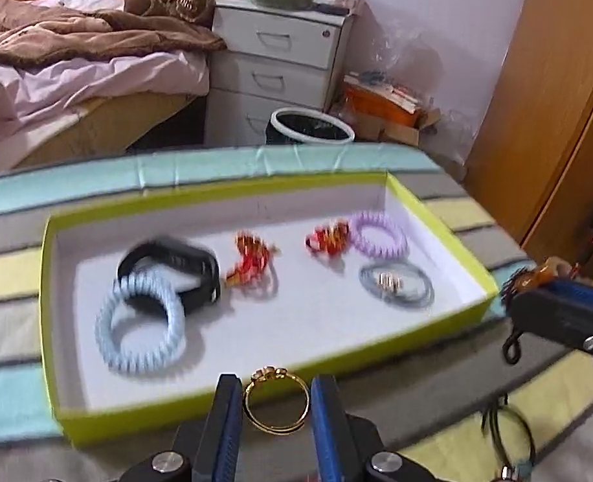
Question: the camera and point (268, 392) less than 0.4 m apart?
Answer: Yes

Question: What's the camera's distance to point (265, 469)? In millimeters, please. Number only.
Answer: 166

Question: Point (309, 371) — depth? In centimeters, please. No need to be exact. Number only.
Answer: 19

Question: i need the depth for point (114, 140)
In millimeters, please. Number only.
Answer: 876

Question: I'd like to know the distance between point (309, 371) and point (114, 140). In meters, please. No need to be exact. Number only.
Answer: 0.88

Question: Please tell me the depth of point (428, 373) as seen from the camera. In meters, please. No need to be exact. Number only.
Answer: 0.23

